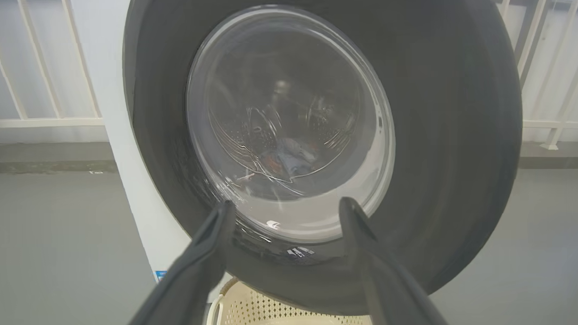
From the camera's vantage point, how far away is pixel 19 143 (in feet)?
3.529

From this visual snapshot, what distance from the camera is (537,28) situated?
111.6 cm

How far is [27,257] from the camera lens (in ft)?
2.266

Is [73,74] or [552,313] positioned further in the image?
[73,74]

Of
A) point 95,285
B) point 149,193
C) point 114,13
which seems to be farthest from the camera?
point 95,285

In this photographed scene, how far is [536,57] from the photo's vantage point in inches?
46.43

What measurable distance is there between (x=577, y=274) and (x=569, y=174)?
2.703 ft

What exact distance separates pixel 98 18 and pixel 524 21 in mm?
1634

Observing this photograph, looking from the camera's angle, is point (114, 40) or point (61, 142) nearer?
point (114, 40)

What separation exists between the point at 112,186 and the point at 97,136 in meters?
0.270

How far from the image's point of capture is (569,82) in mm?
1218

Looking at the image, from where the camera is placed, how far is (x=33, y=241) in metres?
0.741

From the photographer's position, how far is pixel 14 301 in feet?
1.888

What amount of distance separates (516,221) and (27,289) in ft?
4.848

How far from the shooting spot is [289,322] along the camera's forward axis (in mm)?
568

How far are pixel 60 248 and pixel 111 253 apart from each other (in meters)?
0.154

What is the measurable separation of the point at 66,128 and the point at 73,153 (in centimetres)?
11.8

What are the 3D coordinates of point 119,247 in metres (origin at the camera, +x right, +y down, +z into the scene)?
(-0.486, 0.245, 0.737)

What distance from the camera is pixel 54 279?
636 mm

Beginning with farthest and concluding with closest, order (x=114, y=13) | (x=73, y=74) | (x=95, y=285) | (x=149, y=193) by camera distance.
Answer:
(x=73, y=74) > (x=95, y=285) > (x=149, y=193) > (x=114, y=13)

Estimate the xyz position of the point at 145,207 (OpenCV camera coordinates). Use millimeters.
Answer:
(-260, 82, 469)

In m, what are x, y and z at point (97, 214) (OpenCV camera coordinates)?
(-0.625, 0.171, 0.835)
